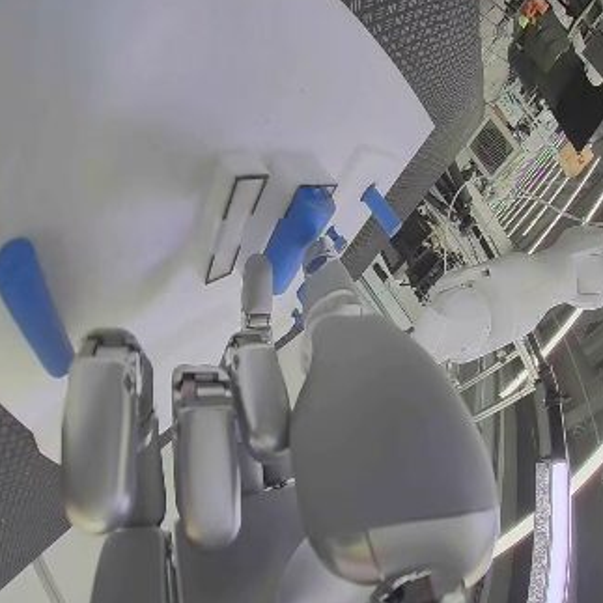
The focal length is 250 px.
Of the spot at (x=422, y=280) and the spot at (x=252, y=111), nearest the camera position is the spot at (x=252, y=111).
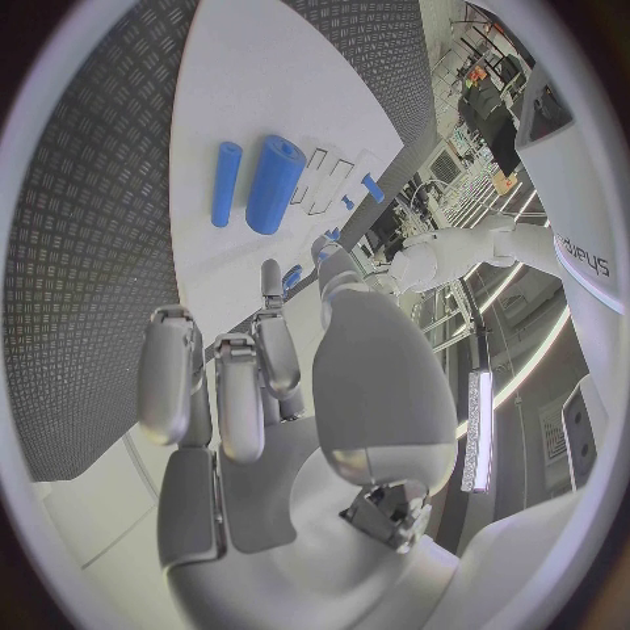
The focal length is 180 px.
Of the thick cylinder at (x=273, y=184) and the spot at (x=332, y=175), nearest the camera position is the thick cylinder at (x=273, y=184).
